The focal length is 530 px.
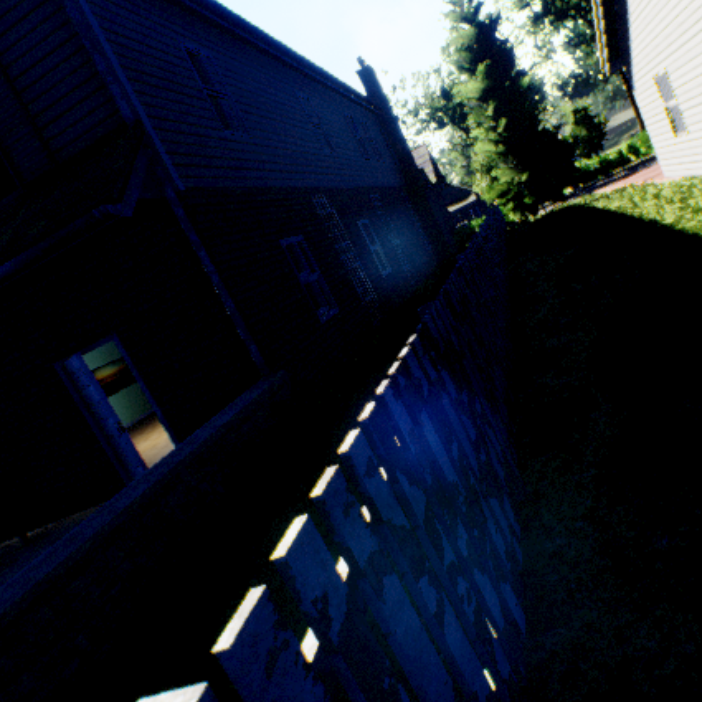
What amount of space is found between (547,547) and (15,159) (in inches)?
319

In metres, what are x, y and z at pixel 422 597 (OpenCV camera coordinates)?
(0.20, 0.66, 1.45)

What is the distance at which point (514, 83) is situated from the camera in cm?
3072

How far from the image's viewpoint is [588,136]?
42164 millimetres

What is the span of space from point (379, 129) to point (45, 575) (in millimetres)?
20697

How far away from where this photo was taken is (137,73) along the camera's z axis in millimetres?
7169

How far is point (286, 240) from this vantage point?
9288mm

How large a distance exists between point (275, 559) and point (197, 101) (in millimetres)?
8769

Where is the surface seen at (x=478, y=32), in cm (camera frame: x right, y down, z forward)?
(749, -1856, 2937)

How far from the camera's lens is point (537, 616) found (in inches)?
94.2

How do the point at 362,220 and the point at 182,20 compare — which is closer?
the point at 182,20

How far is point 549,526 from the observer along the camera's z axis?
292 centimetres

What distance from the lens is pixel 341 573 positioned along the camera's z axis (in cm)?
114

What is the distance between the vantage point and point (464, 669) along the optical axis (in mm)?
1504

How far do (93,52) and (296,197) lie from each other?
4428 millimetres

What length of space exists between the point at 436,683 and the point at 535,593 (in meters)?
1.42

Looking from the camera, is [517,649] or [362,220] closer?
[517,649]

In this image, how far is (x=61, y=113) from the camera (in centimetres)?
713

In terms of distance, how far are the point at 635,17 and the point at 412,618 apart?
14280 mm

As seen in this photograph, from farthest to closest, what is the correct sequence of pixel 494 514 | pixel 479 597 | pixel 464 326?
pixel 464 326, pixel 494 514, pixel 479 597

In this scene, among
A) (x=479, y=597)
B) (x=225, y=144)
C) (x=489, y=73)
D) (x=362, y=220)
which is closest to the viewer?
(x=479, y=597)

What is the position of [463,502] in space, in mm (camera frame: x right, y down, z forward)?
(454, 597, 2078)

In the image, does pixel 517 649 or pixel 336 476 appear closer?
pixel 336 476
